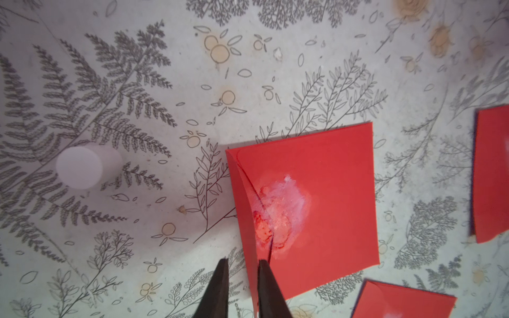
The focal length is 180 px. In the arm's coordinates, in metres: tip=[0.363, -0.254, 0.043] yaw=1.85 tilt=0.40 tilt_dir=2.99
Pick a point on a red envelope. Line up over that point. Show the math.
Red envelope: at (303, 181)
Spot straight below the gripper: (242, 243)
Offset right in the picture ~ 0.042 m
Offset up in the picture ~ 0.037 m
Picture right, in the arm's axes = (cos(yaw), sin(yaw)) = (cos(1.85), sin(1.85)) = (-0.276, 0.961)
Picture up, in the arm's axes = (-sin(yaw), cos(yaw)) = (-0.961, -0.276)
Move = offset right * picture right + offset up * picture up = 0.042 * (-0.276, 0.961) + 0.037 * (-0.961, -0.276) = (-0.047, 0.030) m
Goal = tip + move = (0.363, -0.254) + (-0.047, 0.030) = (0.316, -0.224) m
Distance to move = sqrt((-0.047)**2 + 0.030**2) = 0.056 m
Already lined up (within 0.02 m)? 0.056 >= 0.02, so no
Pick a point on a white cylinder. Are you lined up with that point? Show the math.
White cylinder: at (89, 164)
Spot straight below the gripper: (242, 243)
Offset right in the picture ~ -0.076 m
Offset up in the picture ~ 0.052 m
Picture right, in the arm's axes = (cos(yaw), sin(yaw)) = (cos(1.85), sin(1.85)) = (-0.276, 0.961)
Picture up, in the arm's axes = (-sin(yaw), cos(yaw)) = (-0.961, -0.276)
Move = offset right * picture right + offset up * picture up = -0.076 * (-0.276, 0.961) + 0.052 * (-0.961, -0.276) = (-0.029, -0.087) m
Goal = tip + move = (0.363, -0.254) + (-0.029, -0.087) = (0.334, -0.341) m
Distance to move = sqrt((-0.029)**2 + (-0.087)**2) = 0.092 m
Lined up (within 0.02 m)? 0.092 >= 0.02, so no
